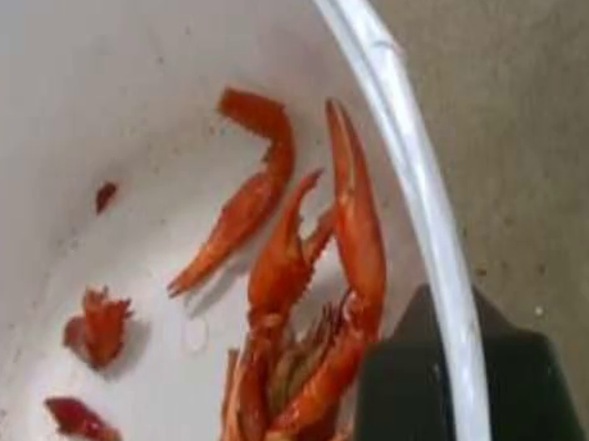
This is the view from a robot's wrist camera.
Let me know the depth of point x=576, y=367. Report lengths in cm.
71.4 cm

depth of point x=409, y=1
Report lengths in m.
0.935 m

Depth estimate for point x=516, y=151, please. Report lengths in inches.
31.5 in

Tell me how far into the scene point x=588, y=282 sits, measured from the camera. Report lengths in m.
0.721 m

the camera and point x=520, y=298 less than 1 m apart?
yes

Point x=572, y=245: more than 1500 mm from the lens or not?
no

